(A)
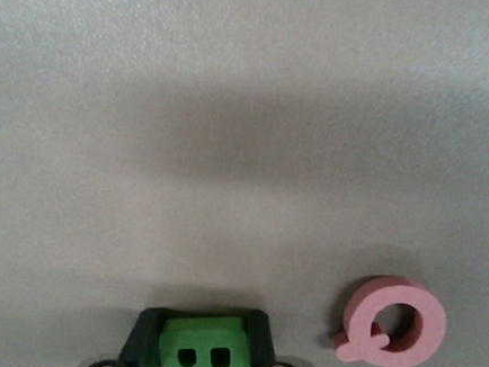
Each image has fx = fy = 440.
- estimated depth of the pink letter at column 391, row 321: 16 cm
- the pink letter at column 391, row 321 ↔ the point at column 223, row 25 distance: 12 cm
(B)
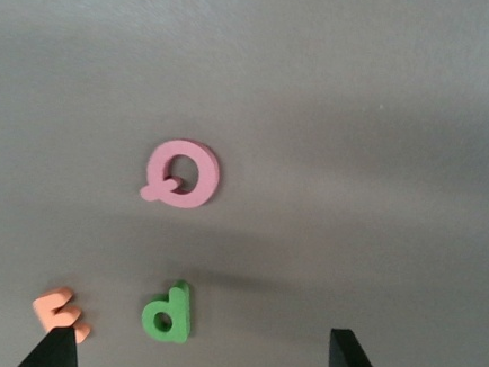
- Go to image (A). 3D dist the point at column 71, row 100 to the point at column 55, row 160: 2 cm
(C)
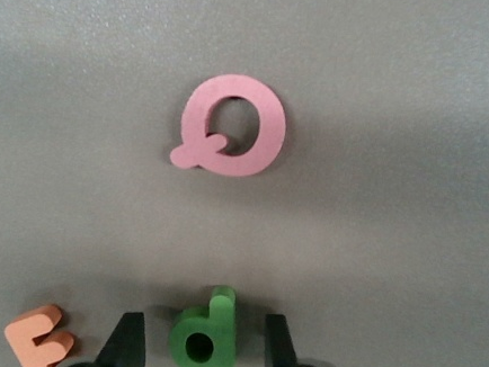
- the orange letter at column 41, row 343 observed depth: 16 cm
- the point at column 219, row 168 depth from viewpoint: 14 cm
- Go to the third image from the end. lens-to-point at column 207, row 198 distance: 15 cm
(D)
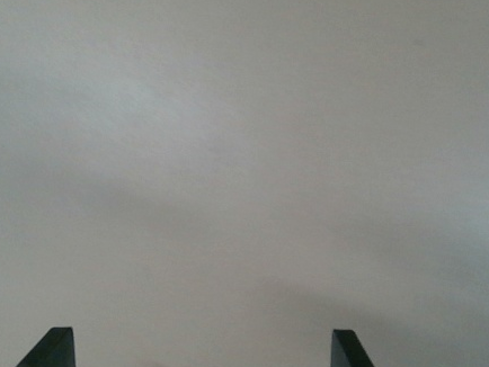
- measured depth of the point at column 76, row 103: 37 cm
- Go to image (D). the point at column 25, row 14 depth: 37 cm
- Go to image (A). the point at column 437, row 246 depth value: 15 cm
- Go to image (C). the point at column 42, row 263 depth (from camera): 16 cm
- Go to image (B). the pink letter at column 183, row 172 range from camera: 21 cm
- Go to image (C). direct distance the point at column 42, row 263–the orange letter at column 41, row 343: 3 cm
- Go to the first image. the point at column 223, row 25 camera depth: 13 cm
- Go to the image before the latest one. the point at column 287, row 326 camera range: 15 cm
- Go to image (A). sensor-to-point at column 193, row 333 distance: 15 cm
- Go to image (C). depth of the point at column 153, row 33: 14 cm
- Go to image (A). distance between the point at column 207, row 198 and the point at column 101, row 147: 4 cm
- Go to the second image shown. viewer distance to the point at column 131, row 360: 24 cm
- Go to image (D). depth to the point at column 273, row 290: 35 cm
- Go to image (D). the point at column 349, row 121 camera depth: 34 cm
